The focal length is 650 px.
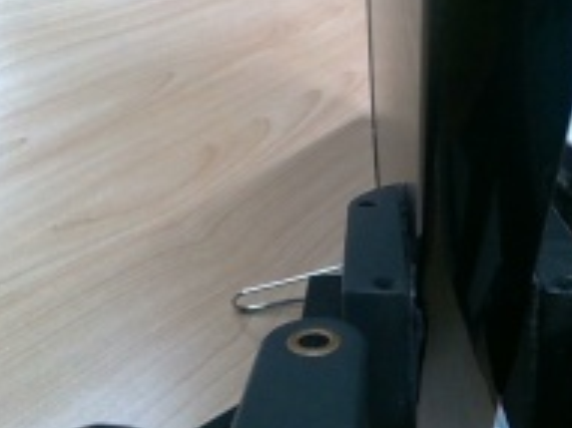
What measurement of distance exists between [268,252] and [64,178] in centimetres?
10.8

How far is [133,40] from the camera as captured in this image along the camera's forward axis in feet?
1.411

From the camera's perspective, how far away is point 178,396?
0.277 metres

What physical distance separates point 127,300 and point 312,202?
0.376 ft

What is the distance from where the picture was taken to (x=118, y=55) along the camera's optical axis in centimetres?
41.7

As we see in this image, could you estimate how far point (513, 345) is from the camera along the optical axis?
0.081 m

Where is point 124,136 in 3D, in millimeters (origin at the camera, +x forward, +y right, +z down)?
(372, -86, -42)

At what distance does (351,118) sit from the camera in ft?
1.370

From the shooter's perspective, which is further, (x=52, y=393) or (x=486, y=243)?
(x=52, y=393)

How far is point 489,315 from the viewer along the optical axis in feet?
0.260

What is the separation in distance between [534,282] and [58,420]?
0.759 feet

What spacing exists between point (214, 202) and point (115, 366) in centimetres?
10.5

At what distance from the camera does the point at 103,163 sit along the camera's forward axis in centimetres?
35.6

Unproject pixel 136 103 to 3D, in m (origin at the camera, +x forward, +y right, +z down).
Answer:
(0.391, -0.084, -0.063)

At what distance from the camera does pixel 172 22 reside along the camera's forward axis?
45.1cm

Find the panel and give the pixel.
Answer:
[450, 100]

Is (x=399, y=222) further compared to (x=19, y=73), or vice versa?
(x=19, y=73)

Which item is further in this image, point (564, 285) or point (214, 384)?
point (214, 384)
